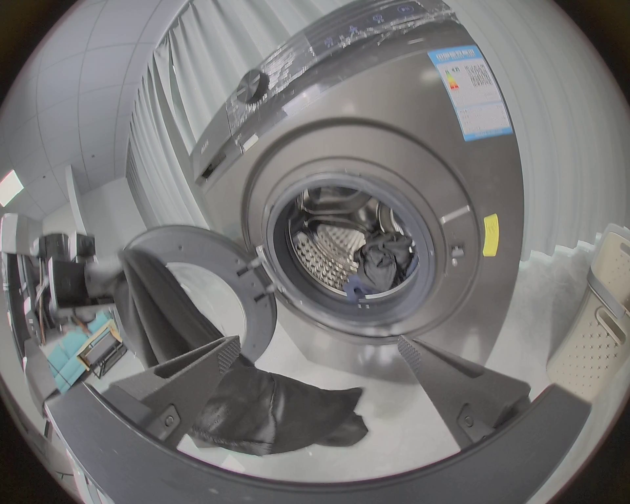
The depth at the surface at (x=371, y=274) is 0.425m.
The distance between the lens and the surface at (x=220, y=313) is 0.365m.
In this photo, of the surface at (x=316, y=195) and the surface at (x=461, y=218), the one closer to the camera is the surface at (x=461, y=218).
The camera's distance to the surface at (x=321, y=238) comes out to 0.664m.
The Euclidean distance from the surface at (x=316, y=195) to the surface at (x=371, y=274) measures 0.341m.
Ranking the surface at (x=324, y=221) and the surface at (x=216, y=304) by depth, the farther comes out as the surface at (x=324, y=221).
